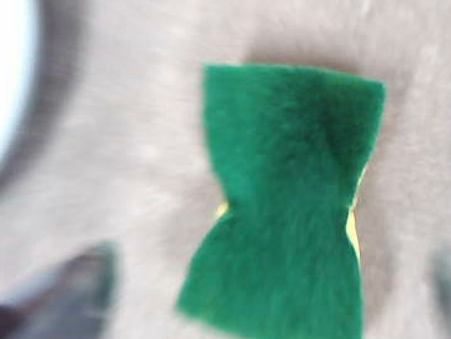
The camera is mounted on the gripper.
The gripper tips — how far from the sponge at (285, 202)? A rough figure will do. Approximately 0.07 m.
